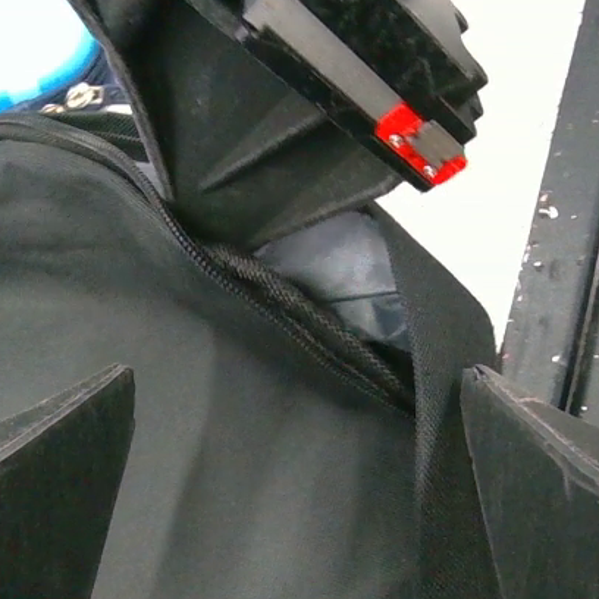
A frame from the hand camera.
How far must the arm move sideways so the gripper is aligned with the zipper at (30, 128) (centimeters)? Answer: Left by 9.2cm.
Give me the side offset to the bag at (297, 510), measured from the fingertips. Report lengths in centimeters. Answer: Left by 0.2cm.
how far forward along the tool axis is the zipper at (30, 128) relative to the finger tips
Report lengths in centimeters. Answer: 8.8cm.
